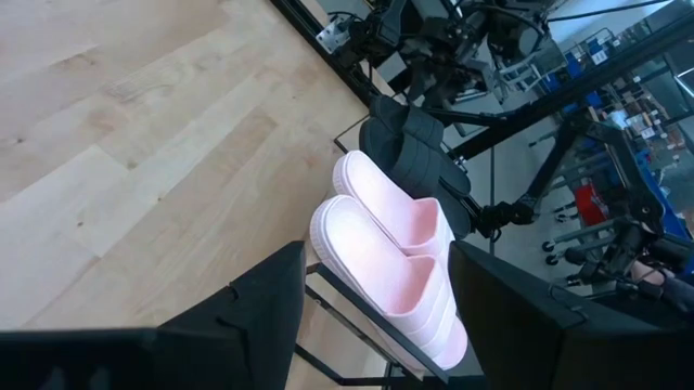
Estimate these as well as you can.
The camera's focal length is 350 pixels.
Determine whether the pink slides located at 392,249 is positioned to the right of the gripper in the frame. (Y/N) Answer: Y
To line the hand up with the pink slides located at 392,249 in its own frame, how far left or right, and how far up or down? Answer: right by 0.038 metres, down by 0.142 metres
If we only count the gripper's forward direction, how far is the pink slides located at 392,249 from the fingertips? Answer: approx. 0.271 metres
